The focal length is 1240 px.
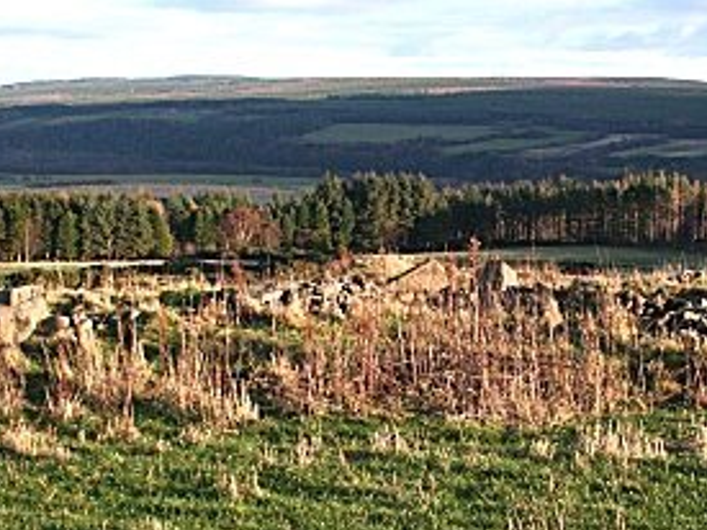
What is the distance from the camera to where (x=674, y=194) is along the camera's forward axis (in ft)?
230

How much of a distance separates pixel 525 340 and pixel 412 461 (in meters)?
4.86

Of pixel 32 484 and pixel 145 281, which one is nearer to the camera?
pixel 32 484

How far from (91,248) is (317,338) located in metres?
58.1

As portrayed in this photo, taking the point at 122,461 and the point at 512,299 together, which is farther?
the point at 512,299

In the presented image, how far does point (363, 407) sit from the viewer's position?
10.8 meters

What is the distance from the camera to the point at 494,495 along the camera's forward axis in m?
7.76

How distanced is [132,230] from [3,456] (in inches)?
2424

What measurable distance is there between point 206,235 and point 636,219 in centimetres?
2513

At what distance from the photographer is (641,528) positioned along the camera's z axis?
6.80 meters

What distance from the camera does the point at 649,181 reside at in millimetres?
72848

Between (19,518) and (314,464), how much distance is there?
2129mm

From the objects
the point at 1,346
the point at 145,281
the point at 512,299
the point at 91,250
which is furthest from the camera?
the point at 91,250

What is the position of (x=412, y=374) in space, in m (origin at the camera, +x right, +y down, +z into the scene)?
(0.57, 1.04, 11.82)

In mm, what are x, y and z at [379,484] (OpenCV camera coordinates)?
(171, 1436, 8117)

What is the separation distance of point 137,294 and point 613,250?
136ft

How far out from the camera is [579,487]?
787cm

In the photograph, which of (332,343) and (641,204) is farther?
(641,204)

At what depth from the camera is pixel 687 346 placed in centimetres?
1273

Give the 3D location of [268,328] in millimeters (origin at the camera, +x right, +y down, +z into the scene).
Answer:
(-968, 728, 14503)

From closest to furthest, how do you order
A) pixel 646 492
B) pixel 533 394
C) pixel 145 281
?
pixel 646 492 < pixel 533 394 < pixel 145 281

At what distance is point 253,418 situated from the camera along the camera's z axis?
10.5 meters

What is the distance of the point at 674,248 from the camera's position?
6428 centimetres
